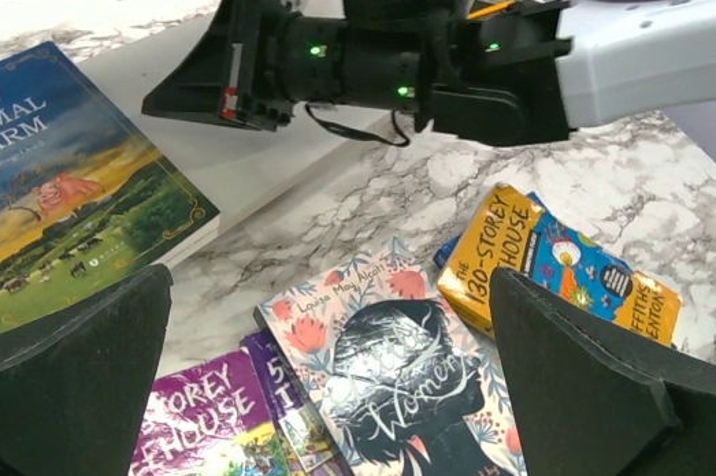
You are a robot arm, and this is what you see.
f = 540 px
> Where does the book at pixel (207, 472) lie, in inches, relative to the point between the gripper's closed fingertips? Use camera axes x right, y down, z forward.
(-3.3, 5.7, 7.2)
